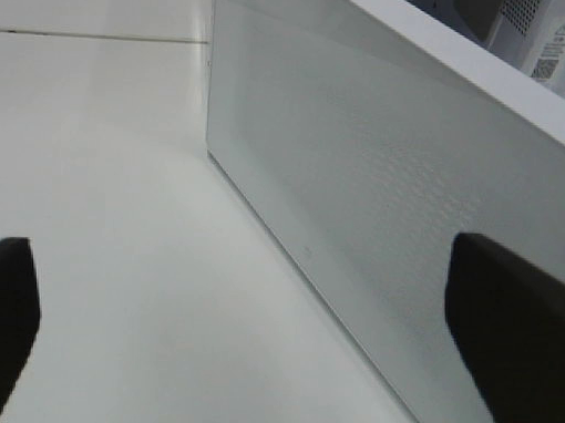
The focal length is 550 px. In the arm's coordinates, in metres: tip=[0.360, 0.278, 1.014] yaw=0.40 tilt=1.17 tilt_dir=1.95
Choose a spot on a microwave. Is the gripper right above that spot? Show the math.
Microwave: at (406, 69)
Spot straight below the gripper: below the picture
Offset right in the picture ≈ 0.094 m
Offset up in the picture ≈ 0.174 m
Picture right, in the arm's axes = (cos(yaw), sin(yaw)) = (cos(0.40), sin(0.40)) = (0.921, 0.389)
Picture up, in the arm's axes = (-sin(yaw), cos(yaw)) = (-0.389, 0.921)
Move = offset right * picture right + offset up * picture up = 0.094 * (0.921, 0.389) + 0.174 * (-0.389, 0.921) = (0.019, 0.197) m
New position = tip + move = (0.360, 0.278) + (0.019, 0.197) = (0.379, 0.475) m
Distance to move = sqrt(0.019^2 + 0.197^2) = 0.198 m
Lined up (within 0.02 m)? 0.198 >= 0.02, so no
